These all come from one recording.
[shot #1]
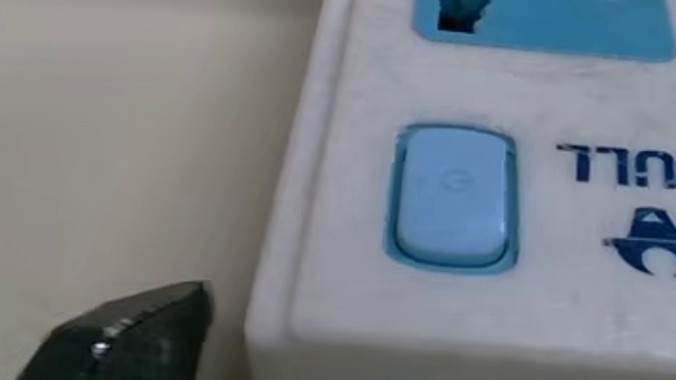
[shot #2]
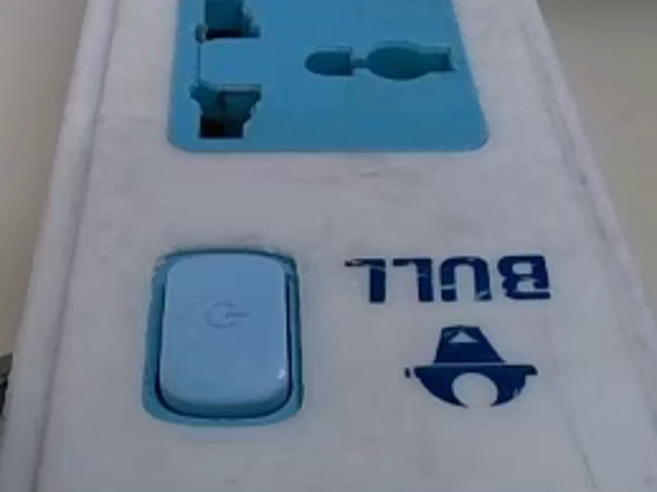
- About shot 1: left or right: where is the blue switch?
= right
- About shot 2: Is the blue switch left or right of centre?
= left
